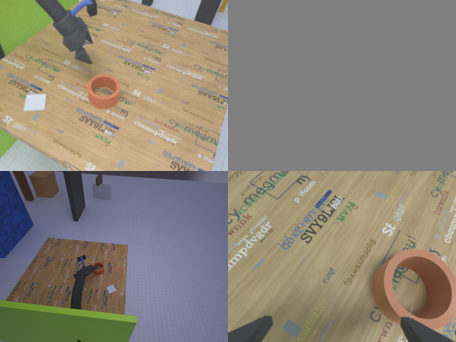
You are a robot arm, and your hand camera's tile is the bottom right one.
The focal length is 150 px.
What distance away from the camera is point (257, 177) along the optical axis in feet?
0.868

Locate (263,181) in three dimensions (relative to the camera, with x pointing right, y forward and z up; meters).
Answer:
(-0.143, 0.263, 0.135)

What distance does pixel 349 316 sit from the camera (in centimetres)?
20.3

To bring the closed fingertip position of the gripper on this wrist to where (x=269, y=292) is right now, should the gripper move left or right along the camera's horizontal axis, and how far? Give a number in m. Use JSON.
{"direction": "left", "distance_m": 0.095}

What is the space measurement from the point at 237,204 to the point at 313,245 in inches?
5.77

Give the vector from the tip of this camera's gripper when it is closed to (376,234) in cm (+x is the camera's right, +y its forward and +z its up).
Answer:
(6.5, 12.8, 9.1)

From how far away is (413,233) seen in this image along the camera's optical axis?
0.853 feet

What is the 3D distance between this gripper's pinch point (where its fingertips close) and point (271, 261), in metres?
0.145

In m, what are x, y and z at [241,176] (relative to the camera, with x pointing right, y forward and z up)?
(-0.180, 0.261, 0.143)

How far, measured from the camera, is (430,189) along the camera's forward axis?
30.1 cm

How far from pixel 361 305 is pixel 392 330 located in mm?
54

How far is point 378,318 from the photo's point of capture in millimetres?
206

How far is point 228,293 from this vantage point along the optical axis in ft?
0.643

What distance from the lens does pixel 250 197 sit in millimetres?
249

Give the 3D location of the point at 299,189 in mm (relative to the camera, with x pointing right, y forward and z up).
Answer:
(-77, 266, 123)

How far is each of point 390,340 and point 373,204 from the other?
223 millimetres

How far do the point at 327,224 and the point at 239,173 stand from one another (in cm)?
18.9

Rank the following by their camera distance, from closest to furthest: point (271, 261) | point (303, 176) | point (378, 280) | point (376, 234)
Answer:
point (378, 280), point (271, 261), point (376, 234), point (303, 176)

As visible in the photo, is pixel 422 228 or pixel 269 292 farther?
pixel 422 228

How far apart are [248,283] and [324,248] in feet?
0.385

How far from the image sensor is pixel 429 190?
0.299 metres

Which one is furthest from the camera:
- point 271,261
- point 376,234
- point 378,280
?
point 376,234

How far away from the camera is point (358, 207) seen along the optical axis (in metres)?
0.267

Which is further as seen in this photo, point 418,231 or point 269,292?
point 418,231

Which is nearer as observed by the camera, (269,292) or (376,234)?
(269,292)

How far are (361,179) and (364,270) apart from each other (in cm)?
18.7
